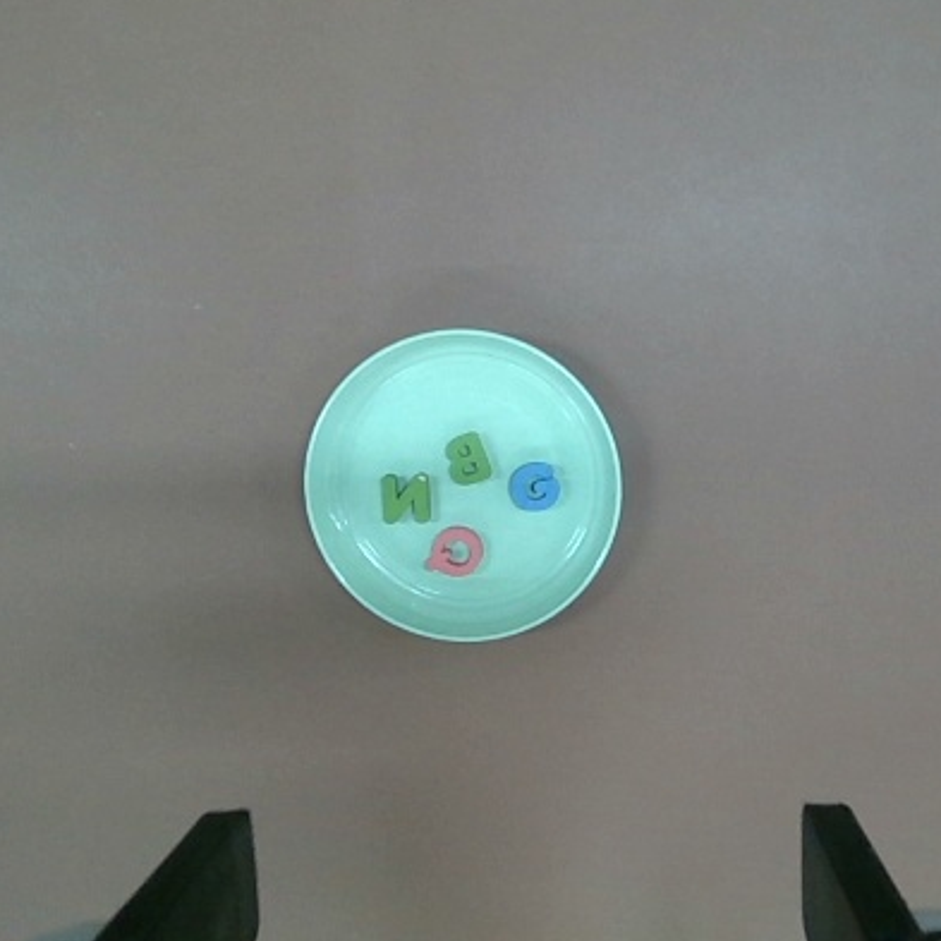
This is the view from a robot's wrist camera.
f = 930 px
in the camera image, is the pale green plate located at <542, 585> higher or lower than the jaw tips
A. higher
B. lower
A.
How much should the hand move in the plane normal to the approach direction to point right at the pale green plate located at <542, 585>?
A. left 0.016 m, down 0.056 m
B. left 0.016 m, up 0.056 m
A.
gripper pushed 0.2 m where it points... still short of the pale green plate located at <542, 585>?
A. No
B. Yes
B.
